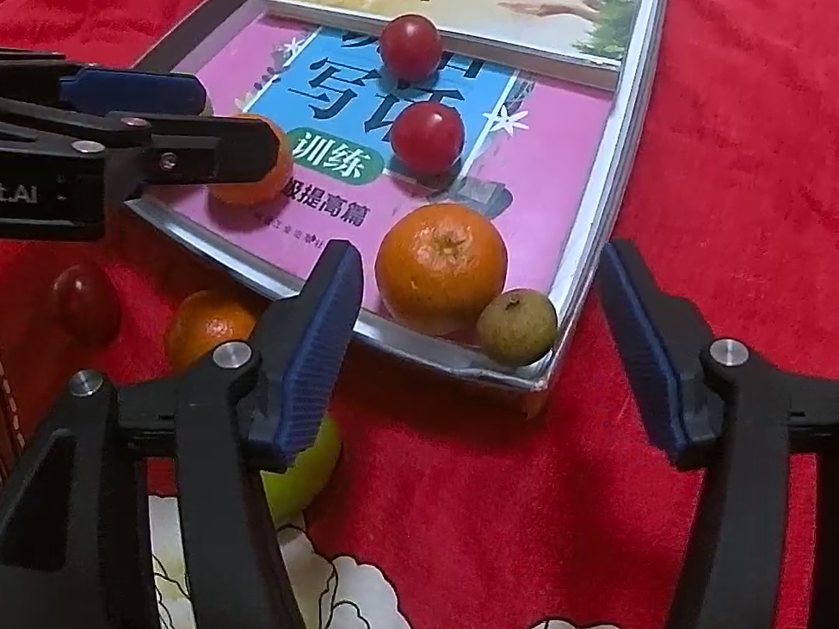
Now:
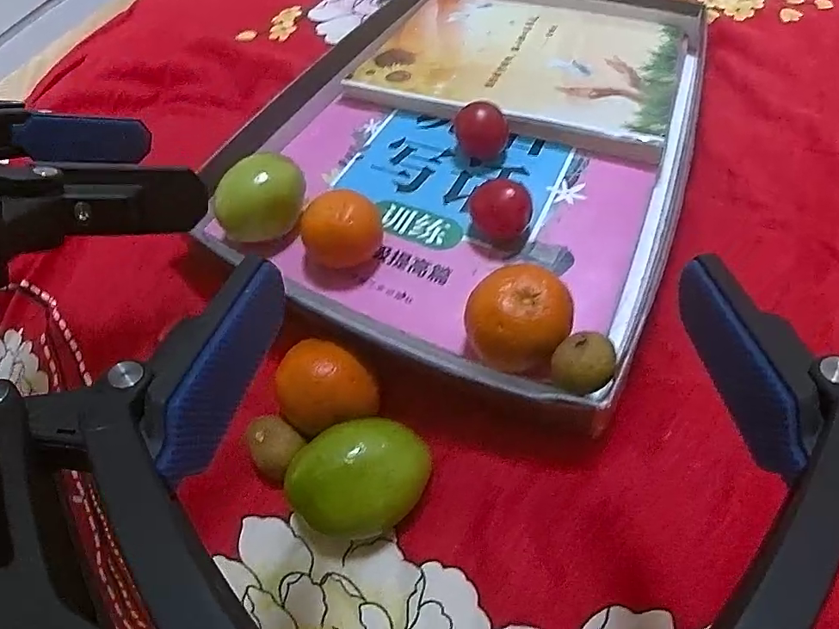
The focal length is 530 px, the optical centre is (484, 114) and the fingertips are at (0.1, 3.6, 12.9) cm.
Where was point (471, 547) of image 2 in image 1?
[389, 541]
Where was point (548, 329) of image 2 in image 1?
[473, 286]
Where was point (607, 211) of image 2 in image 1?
[552, 143]
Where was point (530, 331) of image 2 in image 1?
[450, 289]
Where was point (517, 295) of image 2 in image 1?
[436, 243]
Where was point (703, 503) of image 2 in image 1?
[664, 498]
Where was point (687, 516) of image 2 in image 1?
[645, 512]
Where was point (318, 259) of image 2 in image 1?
[218, 195]
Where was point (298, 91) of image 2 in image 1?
[214, 8]
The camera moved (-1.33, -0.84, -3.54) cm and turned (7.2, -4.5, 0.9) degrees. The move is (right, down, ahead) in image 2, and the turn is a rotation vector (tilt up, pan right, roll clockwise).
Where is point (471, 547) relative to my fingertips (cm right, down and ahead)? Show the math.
Match in image 1: (389, 541)
Lens distortion: large, but it mostly cancels out here
Without the rotation = (389, 541) rotated by (-7.2, 4.5, -0.9) degrees = (431, 659)
Disparity in y = 659 - 547 = 112 px
Pixels from centre = 659 - 114 = 545 px
Depth = (focal length * move down - pixels from centre * move ahead) / disparity = (530 * (-0.84) - 545 * (-3.54)) / 112 = (-445.2 - (-1929.3)) / 112 = 1484.1 / 112 = 13.3 cm
Right of the camera ~ -0.4 cm
Down from the camera ~ 14.5 cm
Offset = (right, down, depth) - fingertips = (-0.4, 14.5, 13.3) - (0.1, 3.6, 12.9) = (-0.5, 10.9, 0.4) cm
Between the fingers? no
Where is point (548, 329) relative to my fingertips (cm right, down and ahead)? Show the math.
Match in image 1: (473, 286)
Lens distortion: too large to triangulate
Estimated depth ~ 17.4 cm
Right of the camera ~ 2.2 cm
Down from the camera ~ 7.5 cm
Offset = (right, down, depth) - fingertips = (2.2, 7.5, 17.4) - (0.1, 3.6, 12.9) = (2.1, 3.9, 4.5) cm
Between the fingers? no
